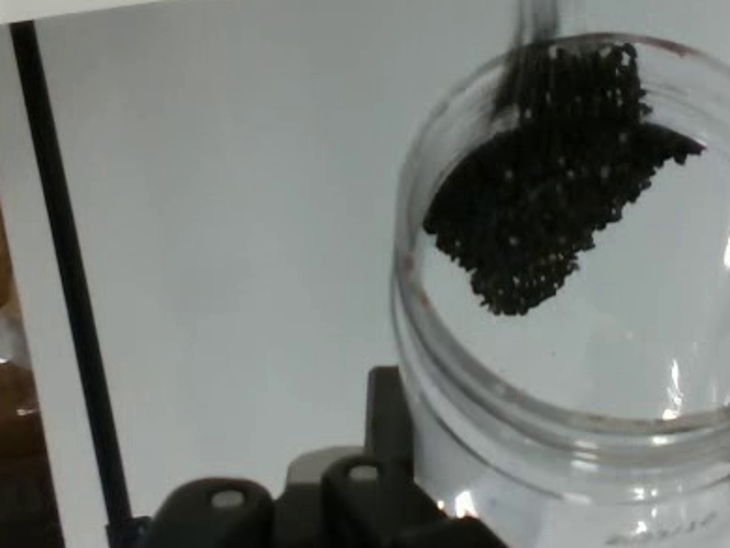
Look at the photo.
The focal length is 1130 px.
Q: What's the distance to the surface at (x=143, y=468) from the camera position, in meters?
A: About 1.040 m from the camera.
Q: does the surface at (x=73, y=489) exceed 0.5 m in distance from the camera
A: Yes
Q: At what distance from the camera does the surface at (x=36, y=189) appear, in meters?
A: About 0.995 m.
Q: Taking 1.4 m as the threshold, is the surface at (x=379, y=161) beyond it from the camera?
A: No
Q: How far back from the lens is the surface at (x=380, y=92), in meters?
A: Around 1.003 m.
